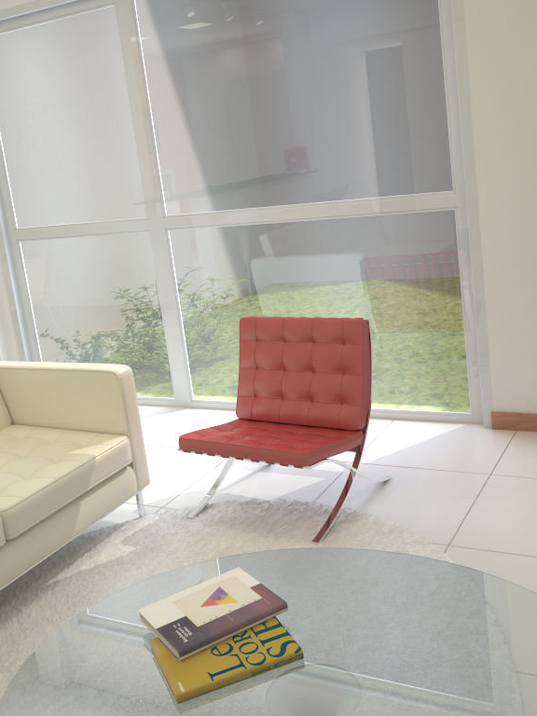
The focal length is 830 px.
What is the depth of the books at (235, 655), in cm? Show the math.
Edge pixels: (161, 672), (286, 628)
Physical span: about 33.4 cm
Span in the image = sqrt((286 - 161)^2 + (672 - 628)^2) = 133 px
Depth = focal length * physical span / span in the image = 830 * 33.4 / 133 = 208.4 cm
